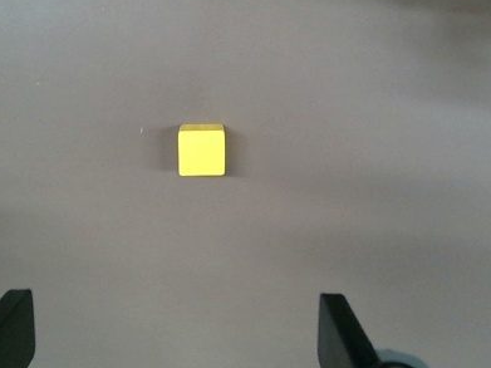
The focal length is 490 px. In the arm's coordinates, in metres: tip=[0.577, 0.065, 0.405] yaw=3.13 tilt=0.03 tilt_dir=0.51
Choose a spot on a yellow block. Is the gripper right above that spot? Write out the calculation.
Yellow block: at (202, 142)
Where the gripper would land: (207, 141)
Gap right in the image ~ -0.005 m
Gap up in the image ~ -0.001 m
Image right, in the arm's axes = (cos(yaw), sin(yaw)) = (cos(3.13), sin(3.13)) = (-1.000, 0.012)
Image up, in the arm's axes = (-sin(yaw), cos(yaw)) = (-0.012, -1.000)
Move = gap right * image right + gap up * image up = -0.005 * (-1.000, 0.012) + (-0.001) * (-0.012, -1.000) = (0.005, 0.001) m
Target = tip + move = (0.577, 0.065) + (0.005, 0.001) = (0.582, 0.066) m
Length of the move = sqrt(0.005**2 + 0.001**2) = 0.005 m
Lined up (within 0.02 m)? 0.005 < 0.02, so yes
